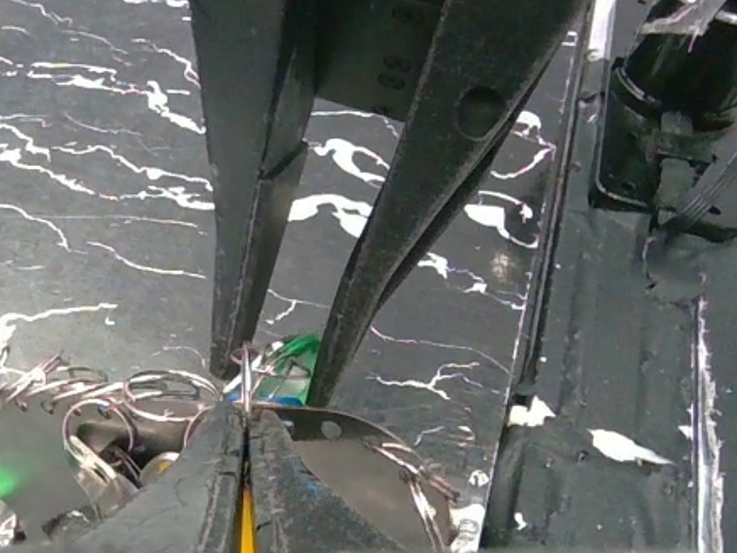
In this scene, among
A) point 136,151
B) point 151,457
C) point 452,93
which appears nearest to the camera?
point 452,93

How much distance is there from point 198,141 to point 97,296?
106 millimetres

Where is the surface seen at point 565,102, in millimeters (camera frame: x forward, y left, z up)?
(421, -104, 93)

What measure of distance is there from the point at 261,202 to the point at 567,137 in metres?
0.288

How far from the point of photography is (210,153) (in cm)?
14.3

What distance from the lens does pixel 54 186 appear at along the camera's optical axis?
319mm

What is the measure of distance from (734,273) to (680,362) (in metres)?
0.062

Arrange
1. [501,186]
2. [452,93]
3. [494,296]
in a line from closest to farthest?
[452,93] → [494,296] → [501,186]

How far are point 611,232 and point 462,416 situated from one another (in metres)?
0.136

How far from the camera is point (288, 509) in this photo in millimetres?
87

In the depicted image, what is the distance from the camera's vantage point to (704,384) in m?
0.308

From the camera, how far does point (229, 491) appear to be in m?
0.095

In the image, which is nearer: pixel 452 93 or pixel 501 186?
pixel 452 93

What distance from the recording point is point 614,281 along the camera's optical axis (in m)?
0.343

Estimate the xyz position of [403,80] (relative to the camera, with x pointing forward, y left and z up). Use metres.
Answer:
(0.155, -0.006, 0.040)

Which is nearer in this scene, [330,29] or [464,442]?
[330,29]

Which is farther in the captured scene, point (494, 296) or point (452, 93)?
point (494, 296)

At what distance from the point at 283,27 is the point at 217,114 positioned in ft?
0.070

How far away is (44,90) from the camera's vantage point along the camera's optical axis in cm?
36.3

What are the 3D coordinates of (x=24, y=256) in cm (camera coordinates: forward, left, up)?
(29.0, 14.4, 0.9)

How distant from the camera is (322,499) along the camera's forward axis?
92 mm

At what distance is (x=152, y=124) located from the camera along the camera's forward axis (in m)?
0.357

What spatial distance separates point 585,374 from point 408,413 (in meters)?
0.079
